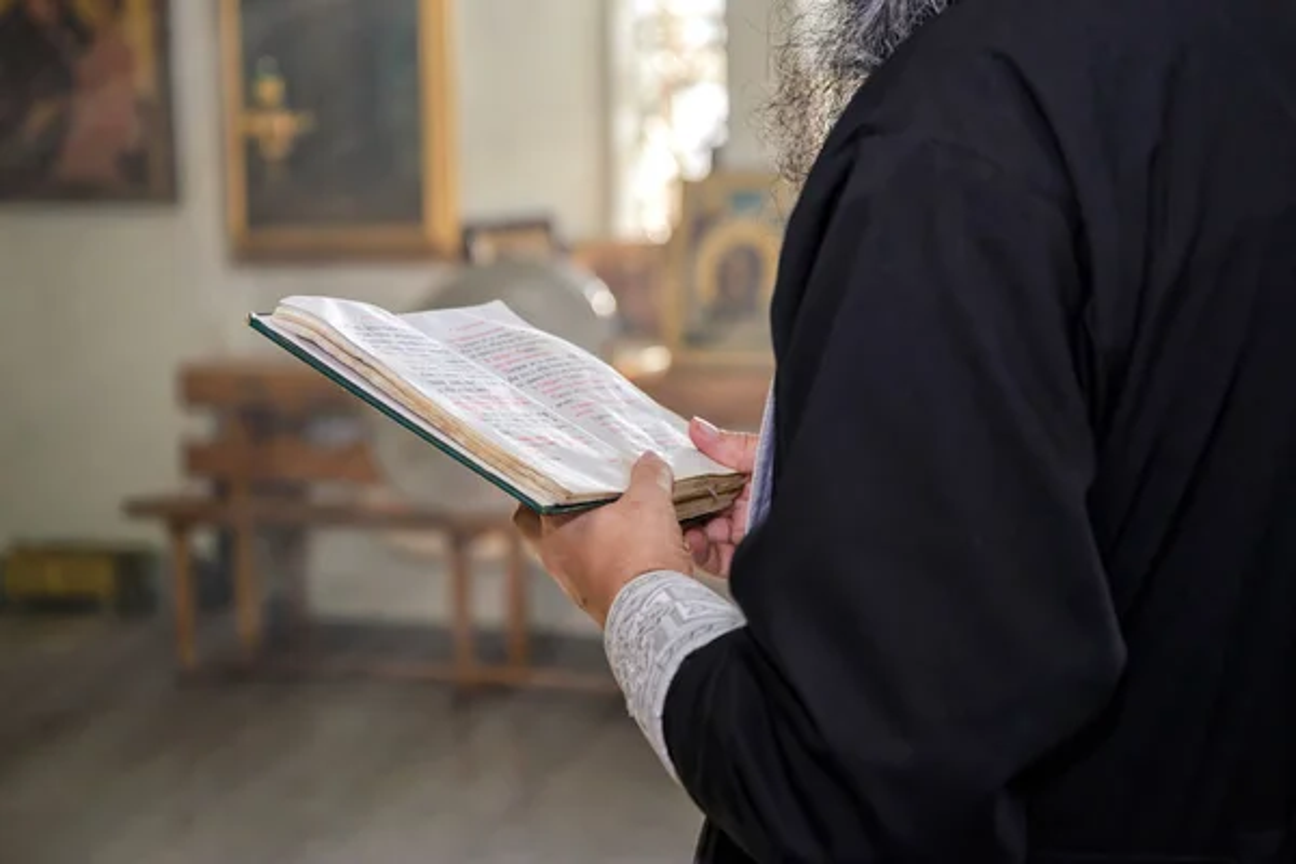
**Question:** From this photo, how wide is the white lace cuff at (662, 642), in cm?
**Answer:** 9.2 centimeters.

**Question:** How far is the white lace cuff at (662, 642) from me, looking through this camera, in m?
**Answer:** 1.703 meters.

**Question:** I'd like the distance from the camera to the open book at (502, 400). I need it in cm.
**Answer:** 186.1 centimeters.

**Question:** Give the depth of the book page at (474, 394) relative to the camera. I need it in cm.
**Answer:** 184.2 centimeters.

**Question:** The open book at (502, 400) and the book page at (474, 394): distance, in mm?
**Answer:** 28 millimeters.

